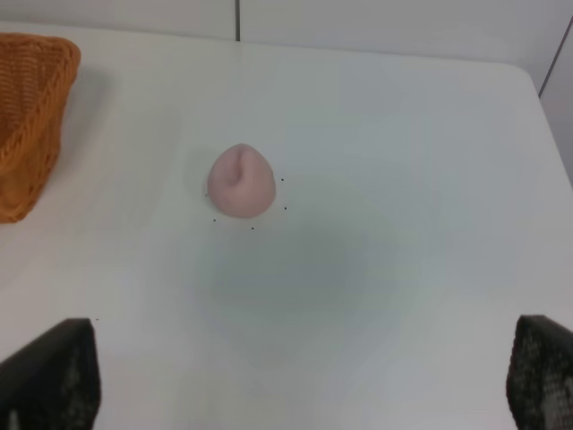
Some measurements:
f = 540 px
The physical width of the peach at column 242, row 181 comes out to 6.3 centimetres.
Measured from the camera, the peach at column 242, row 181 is 47.8 centimetres away.
